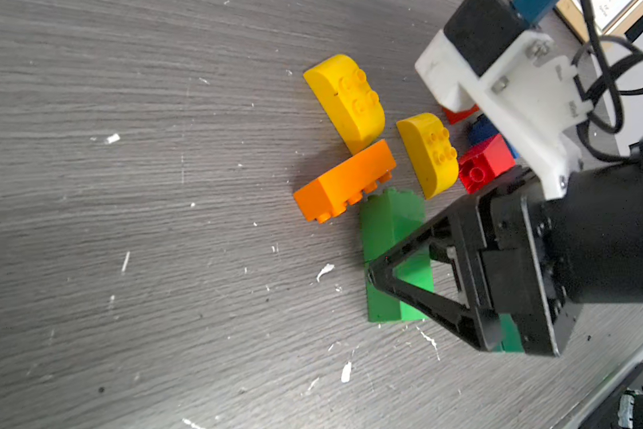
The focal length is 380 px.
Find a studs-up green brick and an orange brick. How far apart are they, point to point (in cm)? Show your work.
Studs-up green brick: at (393, 212), depth ≈ 24.3 cm
Orange brick: at (339, 188), depth ≈ 23.0 cm
Offset across the image ≈ 3.7 cm
Depth offset = 24.3 - 23.0 = 1.3 cm
Total distance = √(offset across the image² + depth offset²) = √(3.7² + 1.3²) = 3.9 cm
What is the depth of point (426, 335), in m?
0.282
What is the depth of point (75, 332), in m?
0.164
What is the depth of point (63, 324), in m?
0.163
